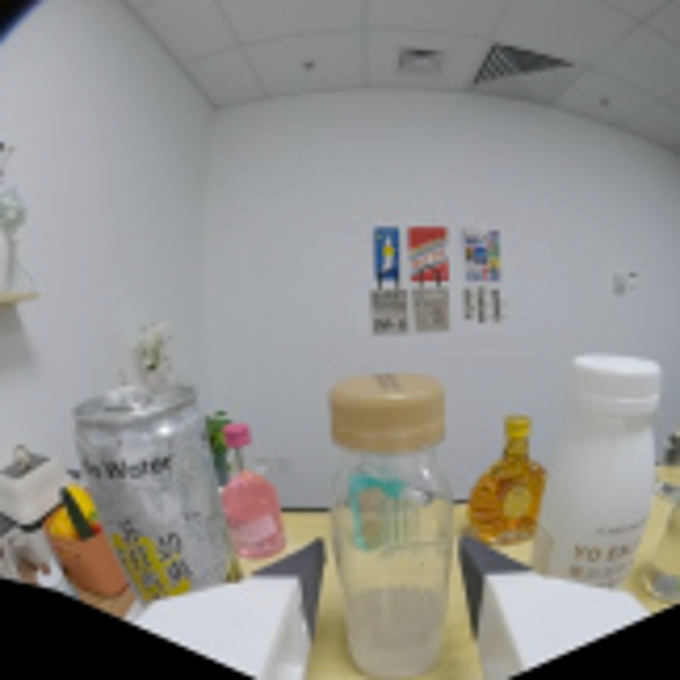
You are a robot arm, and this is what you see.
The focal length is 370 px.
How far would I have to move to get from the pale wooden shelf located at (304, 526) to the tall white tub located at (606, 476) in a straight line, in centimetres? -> ~23.6 centimetres
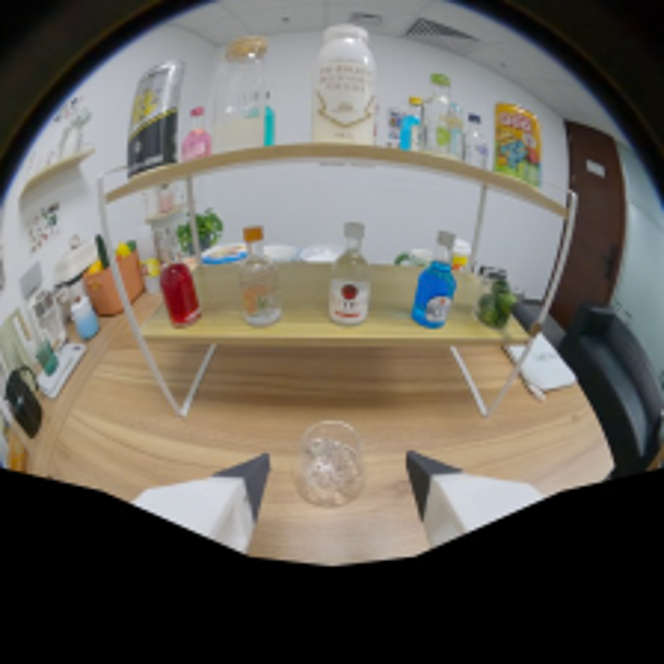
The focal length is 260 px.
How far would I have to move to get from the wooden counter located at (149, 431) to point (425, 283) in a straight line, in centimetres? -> ~43.0 centimetres
